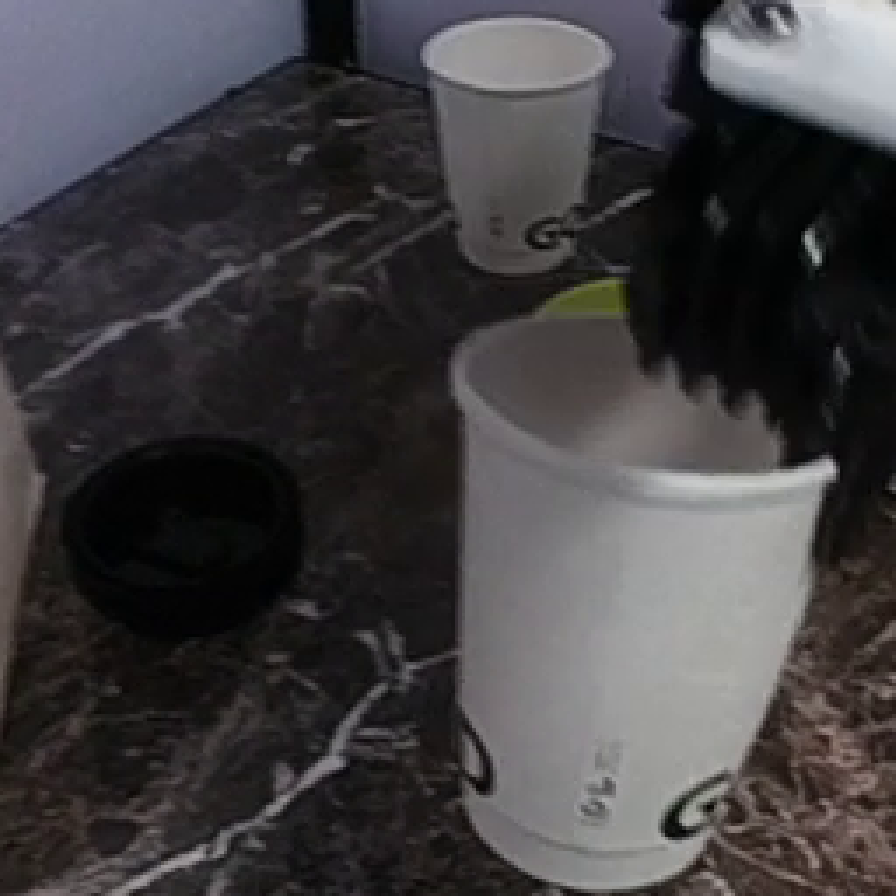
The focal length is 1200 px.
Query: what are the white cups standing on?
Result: a dark marble-patterned surface
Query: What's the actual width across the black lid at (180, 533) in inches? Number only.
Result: 3.5
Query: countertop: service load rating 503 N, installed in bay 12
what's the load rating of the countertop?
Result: The countertop's service load rating is 503 N.
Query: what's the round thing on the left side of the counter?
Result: It's a round black item that looks like a lid or a shallow bowl.
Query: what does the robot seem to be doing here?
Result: It looks like the gripper is grasping or placing the nearer paper cup.
